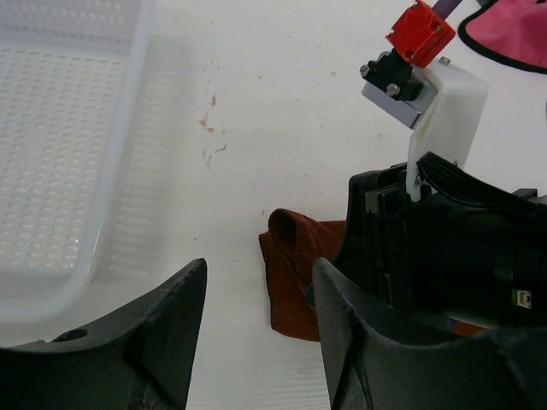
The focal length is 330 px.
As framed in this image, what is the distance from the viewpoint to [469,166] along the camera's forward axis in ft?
1.371

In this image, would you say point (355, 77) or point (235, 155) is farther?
point (355, 77)

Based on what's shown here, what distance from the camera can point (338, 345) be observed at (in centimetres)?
9.6

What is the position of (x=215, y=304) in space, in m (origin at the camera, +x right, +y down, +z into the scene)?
(-0.063, 0.096, 0.331)

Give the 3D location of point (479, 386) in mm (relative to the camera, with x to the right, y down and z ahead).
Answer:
(23, 20, 37)

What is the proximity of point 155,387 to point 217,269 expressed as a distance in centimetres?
26.2

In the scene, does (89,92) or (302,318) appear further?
(89,92)

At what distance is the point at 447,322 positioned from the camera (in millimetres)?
168

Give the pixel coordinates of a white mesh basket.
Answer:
(60, 154)

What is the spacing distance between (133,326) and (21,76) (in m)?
0.444

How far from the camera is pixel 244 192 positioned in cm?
37.2

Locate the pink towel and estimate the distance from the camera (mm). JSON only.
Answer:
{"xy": [513, 35], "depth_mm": 461}

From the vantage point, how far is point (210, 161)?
380mm

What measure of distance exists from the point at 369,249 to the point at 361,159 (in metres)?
0.257

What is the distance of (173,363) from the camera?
0.096m

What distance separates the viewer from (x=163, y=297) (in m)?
0.096

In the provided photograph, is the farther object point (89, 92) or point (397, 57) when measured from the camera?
point (89, 92)

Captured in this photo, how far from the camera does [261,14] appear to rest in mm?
459

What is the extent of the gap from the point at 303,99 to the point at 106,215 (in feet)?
0.906
